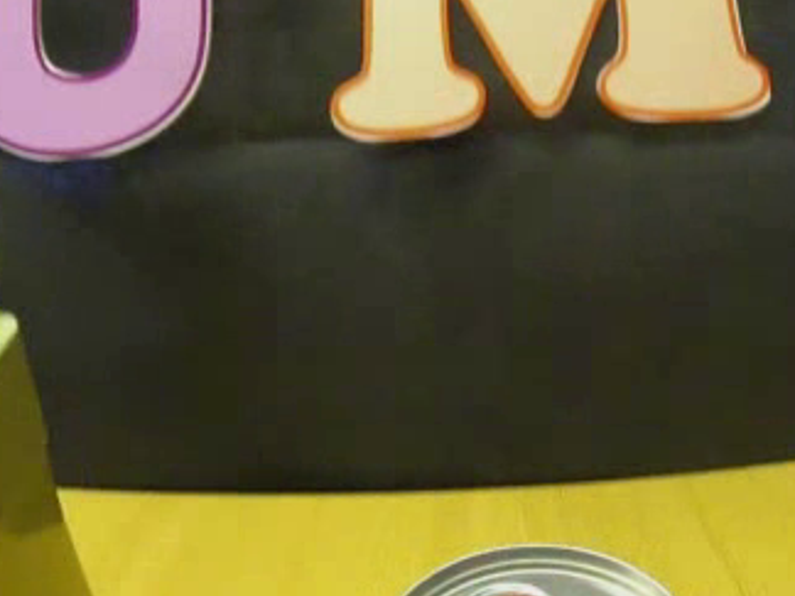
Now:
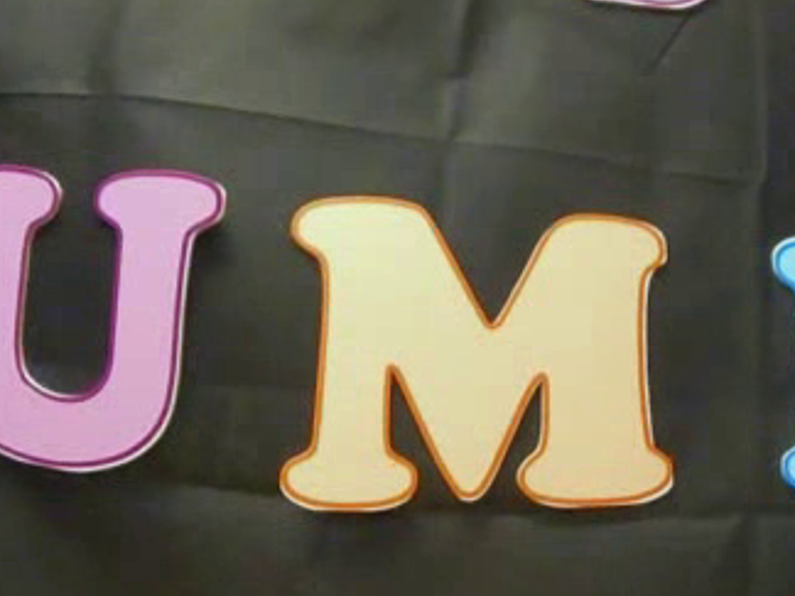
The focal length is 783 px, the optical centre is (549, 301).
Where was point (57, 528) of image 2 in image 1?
[94, 227]
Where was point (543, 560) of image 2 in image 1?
[634, 187]
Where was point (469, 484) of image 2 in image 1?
[544, 96]
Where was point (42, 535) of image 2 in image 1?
[79, 238]
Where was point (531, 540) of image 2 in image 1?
[619, 165]
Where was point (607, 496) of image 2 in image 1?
[699, 108]
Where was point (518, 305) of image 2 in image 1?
out of view
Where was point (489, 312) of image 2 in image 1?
out of view
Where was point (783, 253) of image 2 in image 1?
out of view
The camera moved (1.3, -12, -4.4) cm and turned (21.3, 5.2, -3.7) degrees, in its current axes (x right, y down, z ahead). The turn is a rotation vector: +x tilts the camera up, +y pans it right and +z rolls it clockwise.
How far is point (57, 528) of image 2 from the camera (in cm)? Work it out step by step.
Same point in image 1: (94, 227)
Lens distortion: too large to triangulate
Depth ≈ 56.1 cm
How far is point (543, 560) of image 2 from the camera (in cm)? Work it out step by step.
Same point in image 1: (634, 187)
Lens distortion: too large to triangulate
Depth ≈ 63.5 cm
